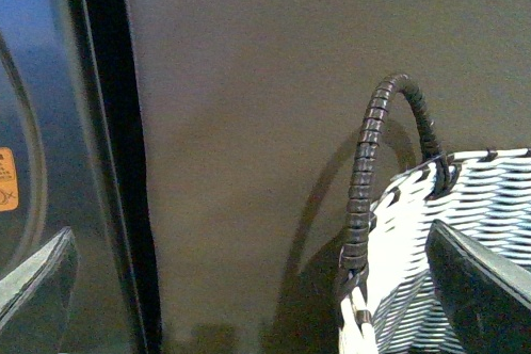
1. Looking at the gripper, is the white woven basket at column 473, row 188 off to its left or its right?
right
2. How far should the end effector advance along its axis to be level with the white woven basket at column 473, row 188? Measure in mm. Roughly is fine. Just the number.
195
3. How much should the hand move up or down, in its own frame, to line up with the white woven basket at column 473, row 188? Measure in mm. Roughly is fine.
down by 131
